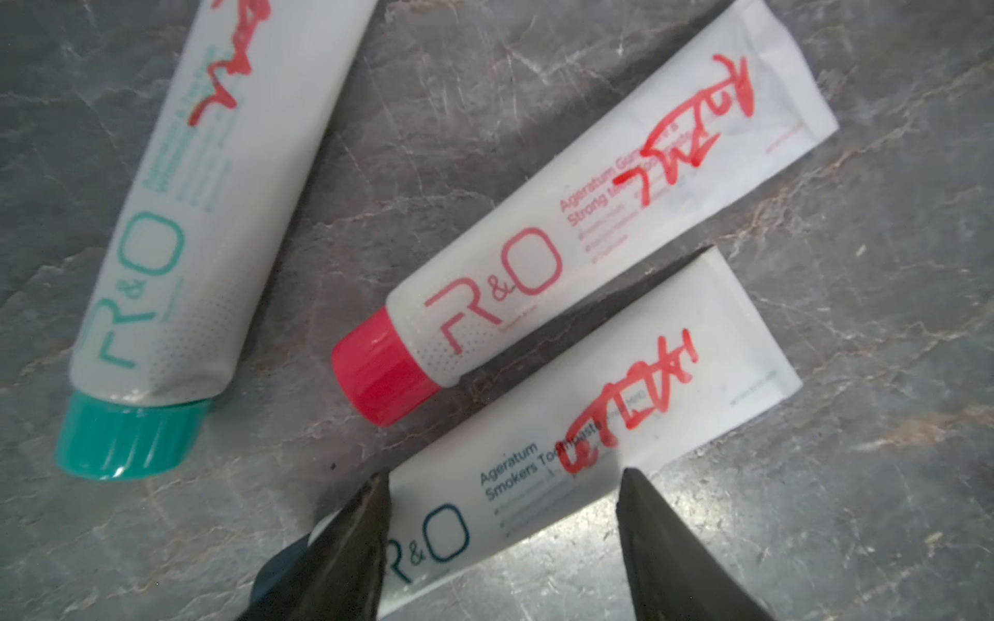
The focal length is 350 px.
* **range to the scribbled navy-cap tube at (645, 376) from gripper tips:** 5.4 cm
